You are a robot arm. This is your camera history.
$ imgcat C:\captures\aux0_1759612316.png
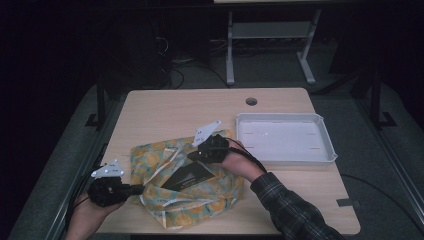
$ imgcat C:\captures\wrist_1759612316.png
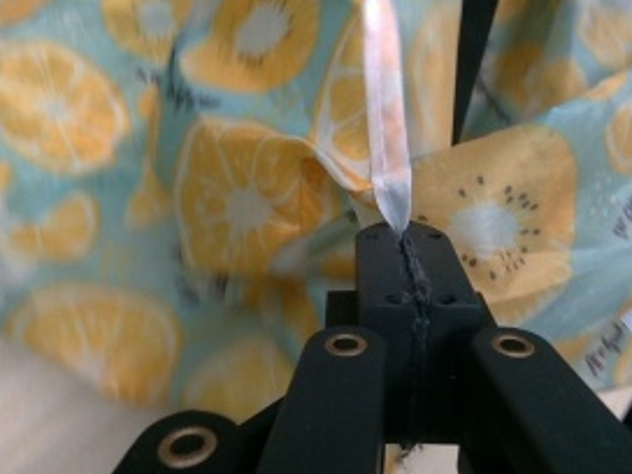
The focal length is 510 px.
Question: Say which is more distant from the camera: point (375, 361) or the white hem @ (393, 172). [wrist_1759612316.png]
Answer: the white hem @ (393, 172)

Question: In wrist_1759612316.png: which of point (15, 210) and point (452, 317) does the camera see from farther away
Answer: point (15, 210)

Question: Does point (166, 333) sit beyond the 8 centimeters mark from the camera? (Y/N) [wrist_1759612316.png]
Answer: Y

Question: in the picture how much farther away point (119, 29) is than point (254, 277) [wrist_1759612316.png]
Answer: 6.1 centimeters

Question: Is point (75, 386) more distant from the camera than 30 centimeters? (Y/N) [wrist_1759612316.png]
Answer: N

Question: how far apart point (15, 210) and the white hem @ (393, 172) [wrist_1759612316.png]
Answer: 13.2 centimeters

